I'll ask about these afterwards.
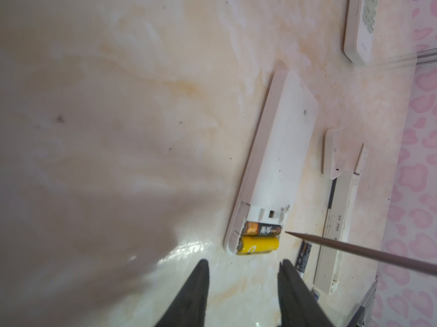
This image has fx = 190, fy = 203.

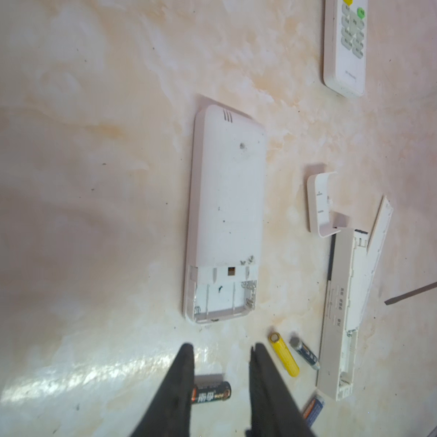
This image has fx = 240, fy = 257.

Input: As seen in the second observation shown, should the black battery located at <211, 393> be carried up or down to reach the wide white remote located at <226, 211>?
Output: Up
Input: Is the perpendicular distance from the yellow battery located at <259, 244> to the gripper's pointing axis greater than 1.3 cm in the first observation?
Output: Yes
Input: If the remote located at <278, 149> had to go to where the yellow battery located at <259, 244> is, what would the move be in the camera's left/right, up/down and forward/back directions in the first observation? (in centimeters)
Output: Left 1.2 cm, down 6.5 cm, forward 0.7 cm
